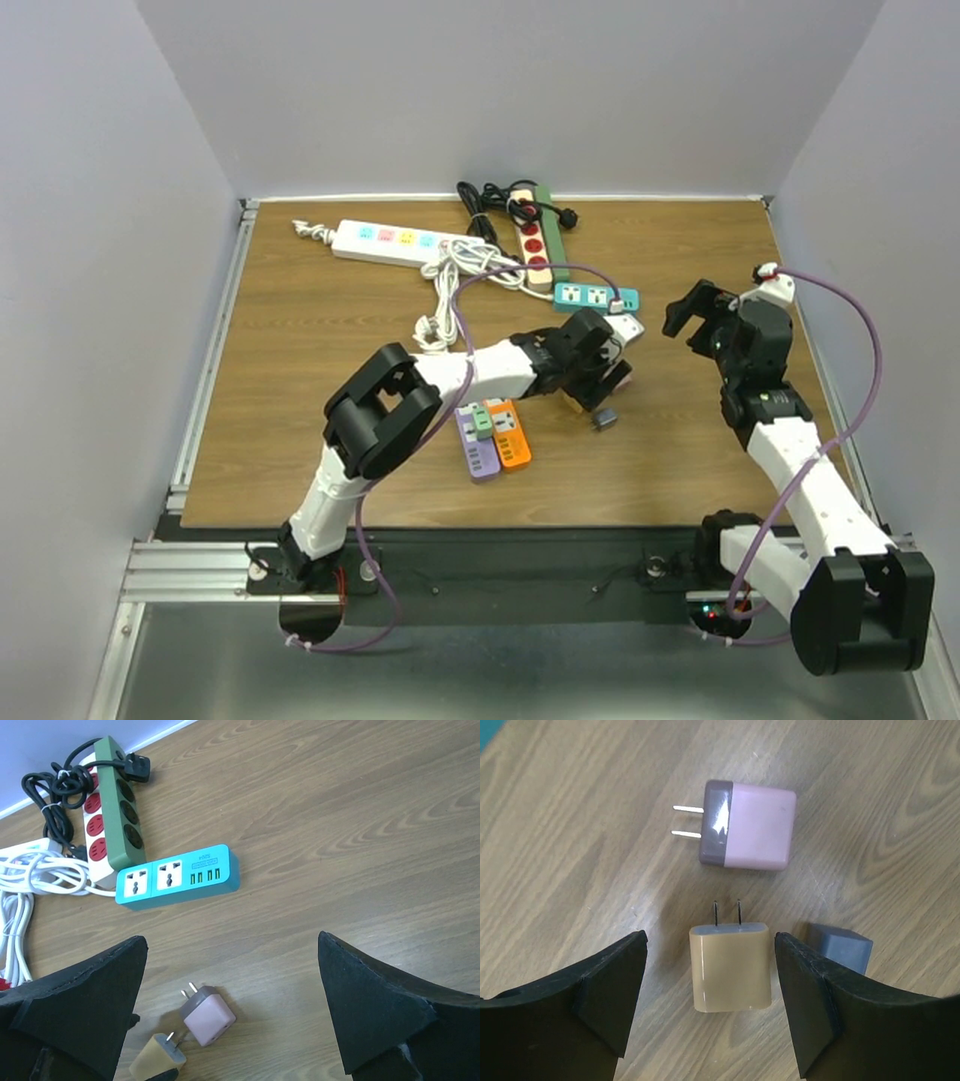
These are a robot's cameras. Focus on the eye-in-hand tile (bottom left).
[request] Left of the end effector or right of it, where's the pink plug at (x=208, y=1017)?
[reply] Left, no doubt.
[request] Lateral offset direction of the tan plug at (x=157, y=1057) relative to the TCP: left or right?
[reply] For the tan plug at (x=157, y=1057), it's left.
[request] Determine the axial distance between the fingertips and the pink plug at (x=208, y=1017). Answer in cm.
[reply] 2.0 cm in the pointing direction.
